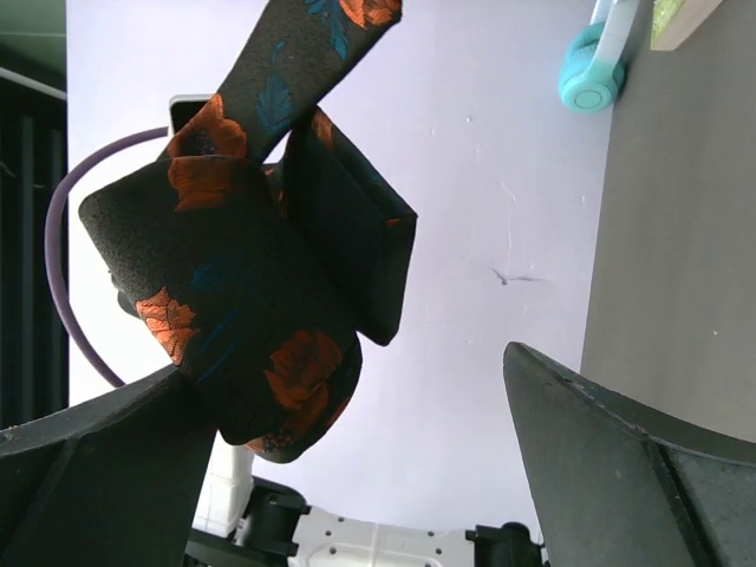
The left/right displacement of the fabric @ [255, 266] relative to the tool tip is 29 mm to the left.
